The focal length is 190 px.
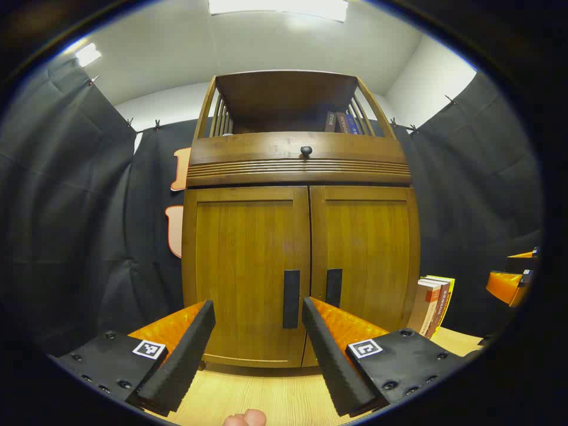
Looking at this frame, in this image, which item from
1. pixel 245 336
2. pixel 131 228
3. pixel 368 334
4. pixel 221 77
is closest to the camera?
pixel 368 334

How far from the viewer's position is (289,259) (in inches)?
14.67

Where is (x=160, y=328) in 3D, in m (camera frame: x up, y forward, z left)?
(-0.080, 0.076, 0.072)

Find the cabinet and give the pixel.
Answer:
(297, 237)

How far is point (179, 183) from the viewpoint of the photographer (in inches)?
35.49

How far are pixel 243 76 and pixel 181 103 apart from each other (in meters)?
1.012

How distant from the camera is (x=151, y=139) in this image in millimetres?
961

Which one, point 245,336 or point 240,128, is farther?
point 240,128

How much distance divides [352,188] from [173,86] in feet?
7.897

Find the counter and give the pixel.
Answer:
[265,397]

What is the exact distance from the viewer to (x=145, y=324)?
2.275 feet

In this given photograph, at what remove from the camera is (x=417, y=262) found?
0.354m

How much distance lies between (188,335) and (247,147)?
43.5 centimetres

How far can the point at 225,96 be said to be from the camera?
0.658 meters

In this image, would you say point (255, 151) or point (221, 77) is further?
point (221, 77)

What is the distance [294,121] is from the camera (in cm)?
85.5

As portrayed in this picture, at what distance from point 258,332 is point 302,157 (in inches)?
18.37

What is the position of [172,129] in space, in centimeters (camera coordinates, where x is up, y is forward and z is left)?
(64.4, 98.9, 71.9)

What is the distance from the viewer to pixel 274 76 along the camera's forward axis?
0.564m
